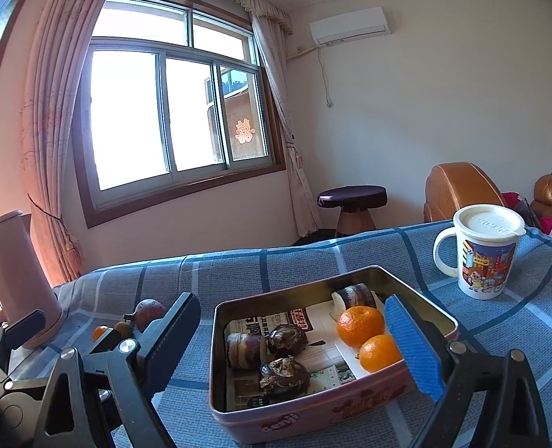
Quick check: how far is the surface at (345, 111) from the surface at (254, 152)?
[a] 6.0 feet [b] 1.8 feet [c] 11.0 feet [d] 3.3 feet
d
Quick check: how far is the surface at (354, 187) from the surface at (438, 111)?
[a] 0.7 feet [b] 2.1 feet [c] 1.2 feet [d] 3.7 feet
d
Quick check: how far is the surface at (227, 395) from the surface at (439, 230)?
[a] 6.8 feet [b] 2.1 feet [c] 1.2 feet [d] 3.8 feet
c
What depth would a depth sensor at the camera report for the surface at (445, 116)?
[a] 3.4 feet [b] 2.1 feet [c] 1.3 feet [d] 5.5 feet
d
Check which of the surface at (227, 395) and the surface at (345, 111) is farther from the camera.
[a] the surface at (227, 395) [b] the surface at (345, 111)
b
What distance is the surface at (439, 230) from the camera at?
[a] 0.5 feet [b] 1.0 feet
b
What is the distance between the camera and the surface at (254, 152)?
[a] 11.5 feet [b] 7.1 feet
b
